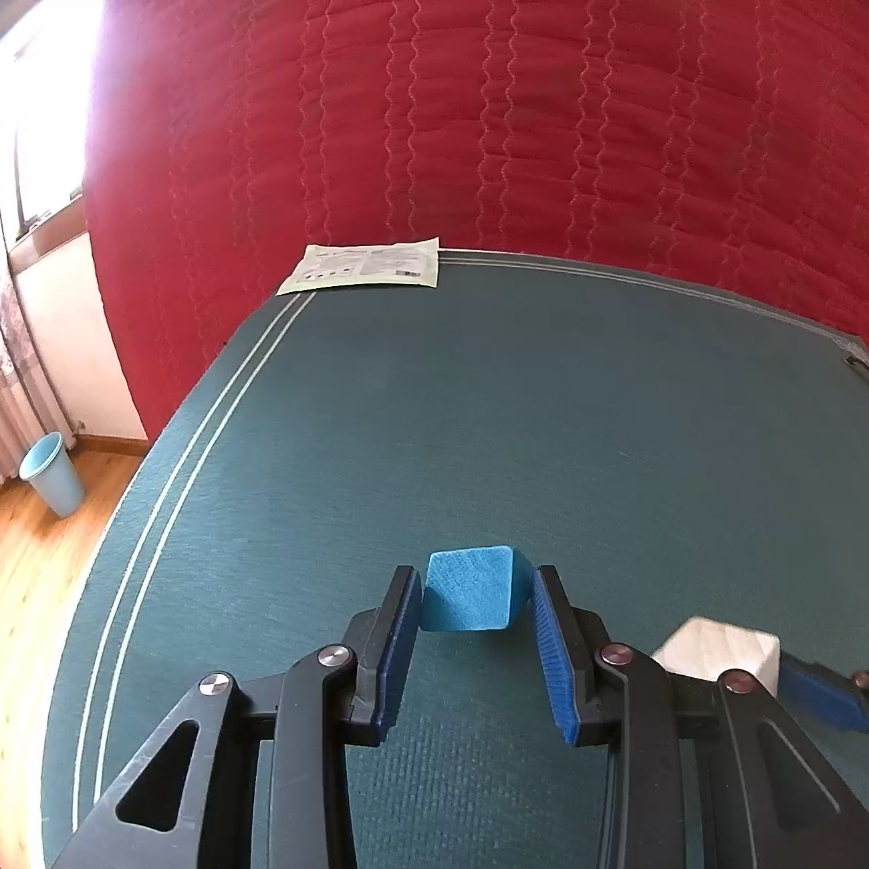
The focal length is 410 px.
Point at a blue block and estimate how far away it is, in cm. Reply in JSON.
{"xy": [475, 589], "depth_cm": 12.1}
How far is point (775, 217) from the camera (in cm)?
33.5
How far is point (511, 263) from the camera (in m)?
0.378
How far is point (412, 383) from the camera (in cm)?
23.4
